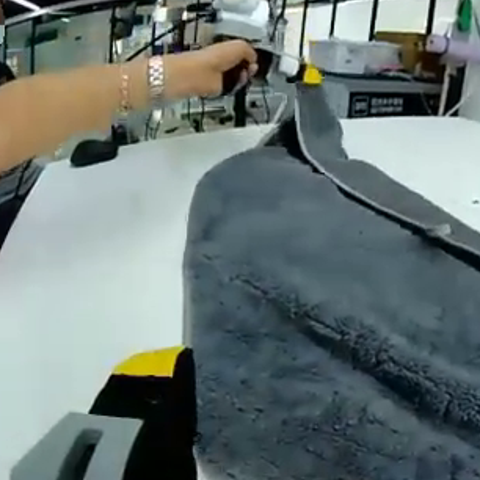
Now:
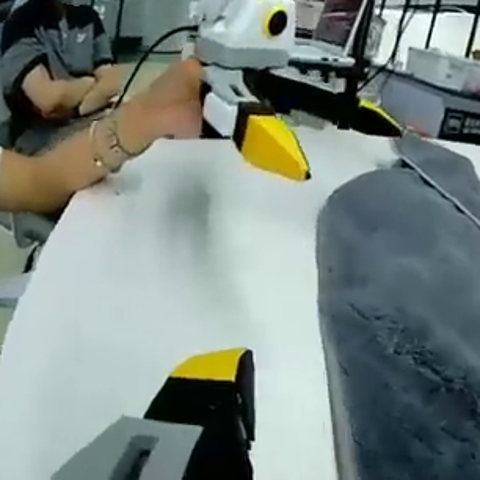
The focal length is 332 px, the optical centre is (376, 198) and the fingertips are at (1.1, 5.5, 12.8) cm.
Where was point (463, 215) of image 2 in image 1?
[320, 175]
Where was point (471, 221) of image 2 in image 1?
[326, 179]
